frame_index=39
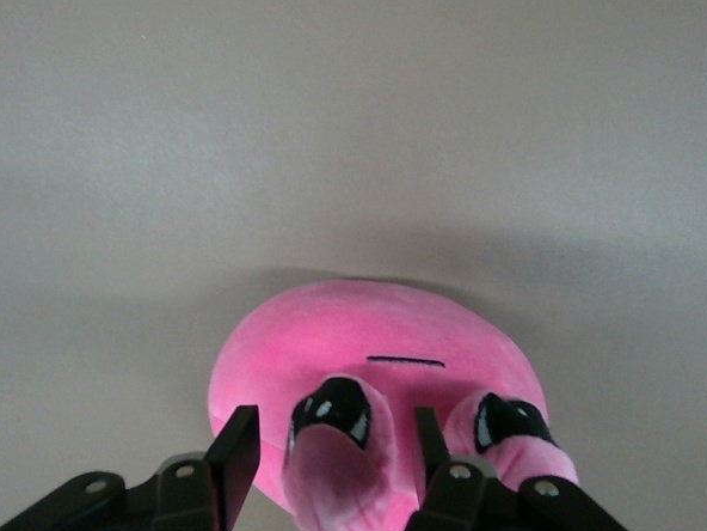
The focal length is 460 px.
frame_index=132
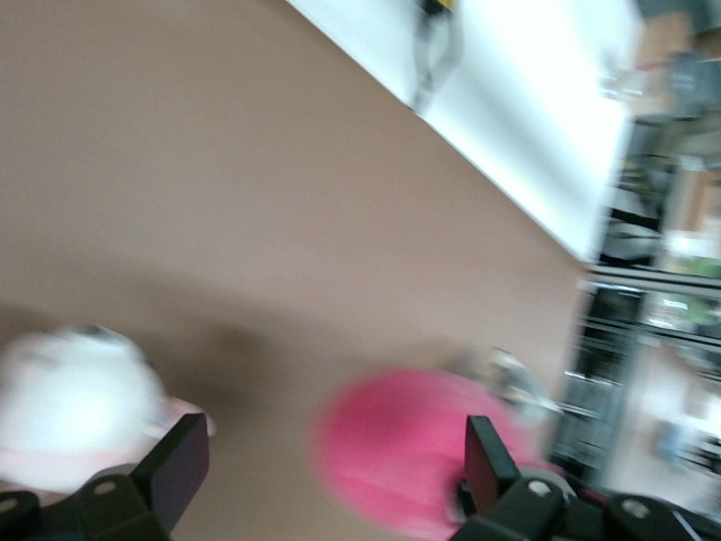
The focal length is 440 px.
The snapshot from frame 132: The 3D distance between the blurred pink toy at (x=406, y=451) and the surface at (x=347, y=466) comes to 0.040 m.
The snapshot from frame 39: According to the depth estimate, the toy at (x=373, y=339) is 0.208 m from the camera.
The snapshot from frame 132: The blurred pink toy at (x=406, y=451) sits 0.252 m from the camera.
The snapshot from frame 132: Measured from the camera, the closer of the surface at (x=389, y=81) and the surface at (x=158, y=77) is the surface at (x=158, y=77).
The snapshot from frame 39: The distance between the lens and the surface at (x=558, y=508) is 0.097 m.
